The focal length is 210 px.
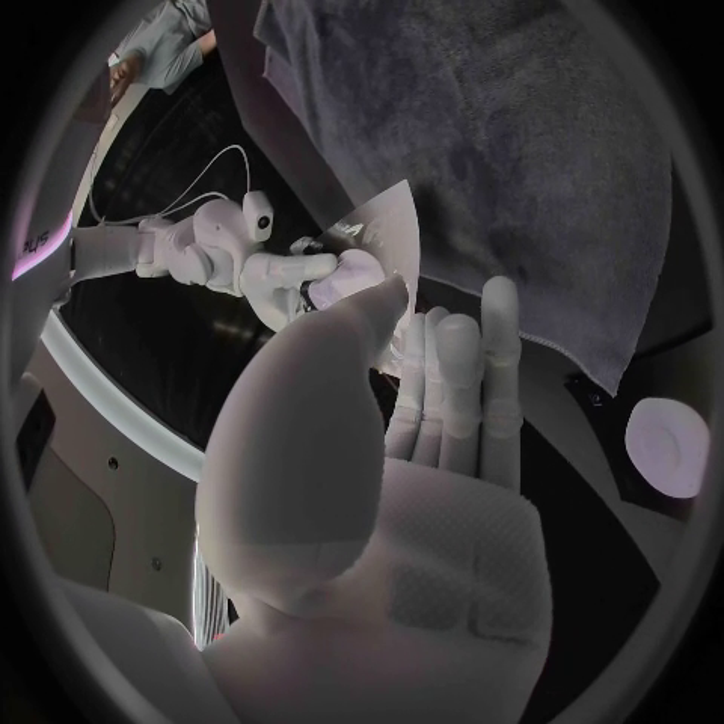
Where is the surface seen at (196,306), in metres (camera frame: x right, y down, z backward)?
(-0.952, -0.256, -0.913)

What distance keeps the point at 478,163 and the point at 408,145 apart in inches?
2.31

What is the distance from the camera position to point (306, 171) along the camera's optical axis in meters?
0.321

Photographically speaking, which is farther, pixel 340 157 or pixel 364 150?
pixel 340 157

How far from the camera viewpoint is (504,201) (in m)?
0.088

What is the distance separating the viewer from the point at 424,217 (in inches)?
6.54

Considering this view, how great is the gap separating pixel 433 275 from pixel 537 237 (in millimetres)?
150

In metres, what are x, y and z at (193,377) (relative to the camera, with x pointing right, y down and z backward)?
(-1.122, 0.076, -1.066)

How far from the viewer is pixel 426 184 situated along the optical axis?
13.3 cm

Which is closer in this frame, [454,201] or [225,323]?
[454,201]

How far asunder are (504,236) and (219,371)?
1.451 m

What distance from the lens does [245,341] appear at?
43.88 inches

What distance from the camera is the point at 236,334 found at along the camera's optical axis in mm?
1074

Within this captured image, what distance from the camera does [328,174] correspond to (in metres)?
0.263

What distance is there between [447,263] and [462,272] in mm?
19

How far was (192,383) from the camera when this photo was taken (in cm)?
107.8

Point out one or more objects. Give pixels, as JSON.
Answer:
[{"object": "mat", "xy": [500, 136]}, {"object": "packet", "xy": [386, 233]}]

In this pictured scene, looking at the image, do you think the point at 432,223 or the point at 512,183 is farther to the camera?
the point at 432,223
